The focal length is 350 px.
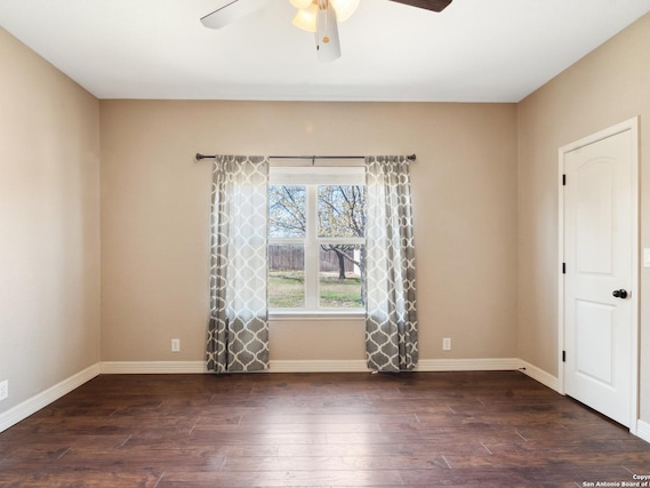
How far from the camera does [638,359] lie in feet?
7.77

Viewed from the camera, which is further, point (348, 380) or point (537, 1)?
point (348, 380)

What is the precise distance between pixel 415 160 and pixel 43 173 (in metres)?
3.30

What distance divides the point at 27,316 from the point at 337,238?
2.67 meters

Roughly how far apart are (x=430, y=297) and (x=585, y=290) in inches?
50.0

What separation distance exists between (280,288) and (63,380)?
6.68ft

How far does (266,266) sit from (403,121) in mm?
2042

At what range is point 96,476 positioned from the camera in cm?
189

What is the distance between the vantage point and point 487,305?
3638 millimetres

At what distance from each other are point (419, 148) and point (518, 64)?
41.6 inches

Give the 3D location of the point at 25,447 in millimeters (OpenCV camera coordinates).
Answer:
(-1895, 1287, 2149)

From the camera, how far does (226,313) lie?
11.2ft

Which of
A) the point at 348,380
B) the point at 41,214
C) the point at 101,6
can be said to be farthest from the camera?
the point at 348,380

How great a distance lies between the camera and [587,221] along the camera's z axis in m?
2.81

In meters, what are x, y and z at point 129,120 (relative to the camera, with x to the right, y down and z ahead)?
(-1.97, -1.24, 3.44)

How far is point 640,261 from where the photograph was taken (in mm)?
2364

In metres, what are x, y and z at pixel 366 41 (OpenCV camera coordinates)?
(0.30, -1.48, 2.55)

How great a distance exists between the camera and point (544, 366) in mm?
3277

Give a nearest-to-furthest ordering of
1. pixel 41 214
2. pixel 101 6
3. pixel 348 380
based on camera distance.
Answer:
pixel 101 6, pixel 41 214, pixel 348 380

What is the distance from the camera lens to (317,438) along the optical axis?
230 cm

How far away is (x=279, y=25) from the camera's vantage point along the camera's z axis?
2.37 meters

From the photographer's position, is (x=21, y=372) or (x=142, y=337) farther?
(x=142, y=337)
